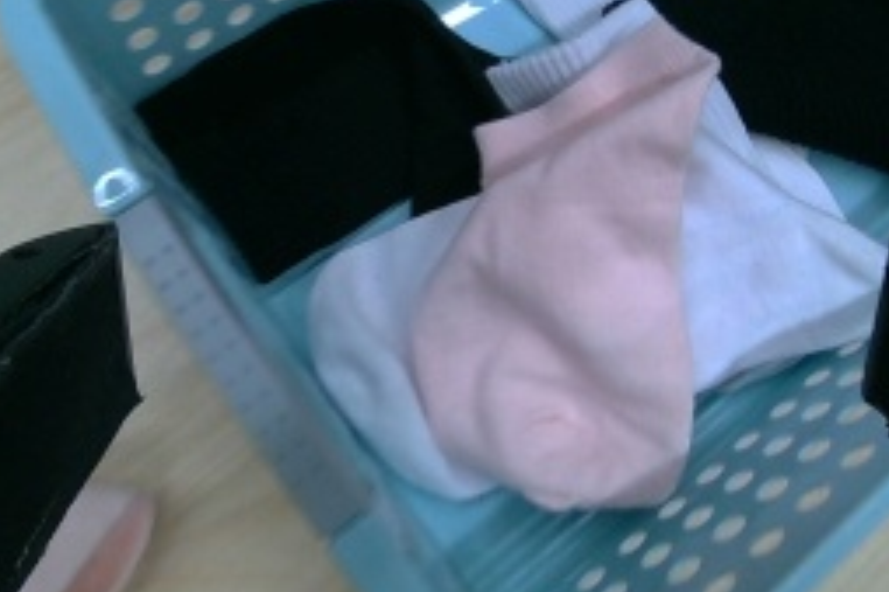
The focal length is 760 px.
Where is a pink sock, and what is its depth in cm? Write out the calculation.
Position in the image: (547, 324)
Endpoints: (542, 506), (571, 86)
Apparent size = √((571 − 542)² + (506 − 86)²) = 421 px
True size ≈ 11.7 cm
Depth = focal length × true size / apparent size = 760 × 11.7 / 421 = 21.1 cm
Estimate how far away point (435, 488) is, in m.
0.218
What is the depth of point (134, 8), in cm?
20.3
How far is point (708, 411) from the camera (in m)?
0.240
